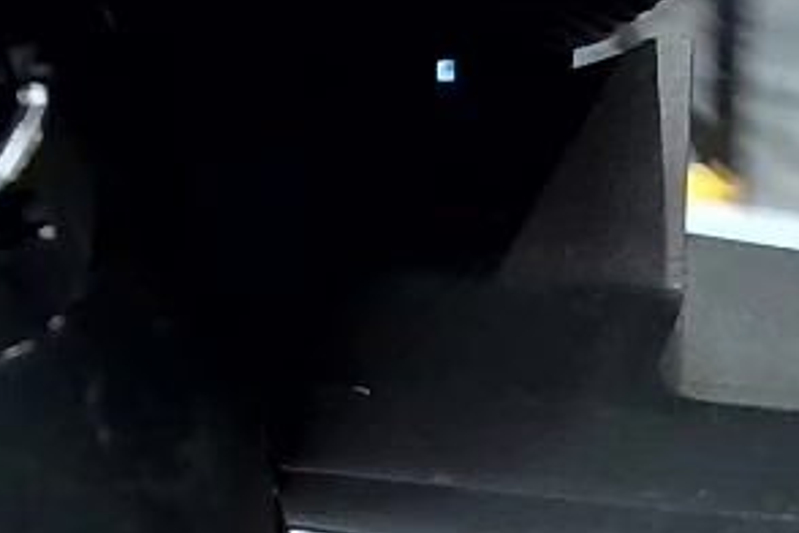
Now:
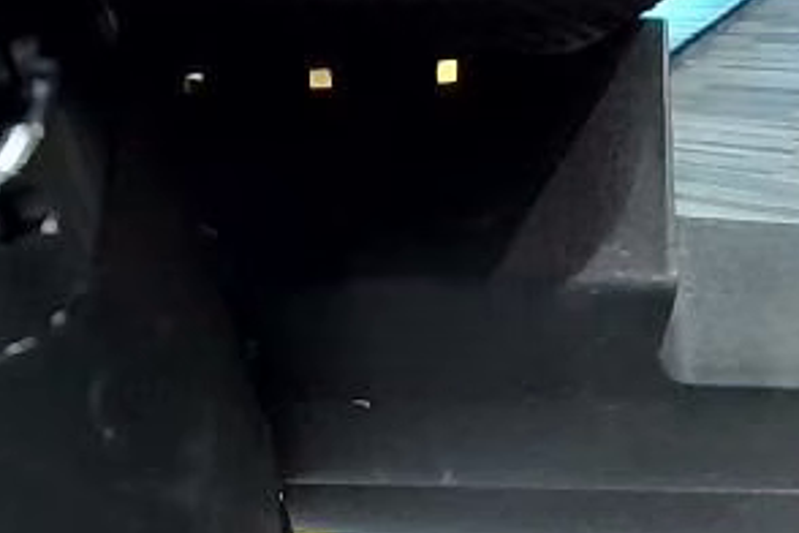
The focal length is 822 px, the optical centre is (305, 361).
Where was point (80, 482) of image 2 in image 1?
on the gripper
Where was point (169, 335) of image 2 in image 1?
on the gripper
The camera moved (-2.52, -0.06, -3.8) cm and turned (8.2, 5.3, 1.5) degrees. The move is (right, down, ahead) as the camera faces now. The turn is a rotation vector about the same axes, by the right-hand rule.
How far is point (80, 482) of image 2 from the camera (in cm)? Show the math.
Same point in image 1: it moves with the camera, so can't triangulate
Estimated depth ≈ 6.7 cm
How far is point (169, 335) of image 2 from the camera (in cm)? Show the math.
Same point in image 1: it moves with the camera, so can't triangulate
Estimated depth ≈ 6.6 cm
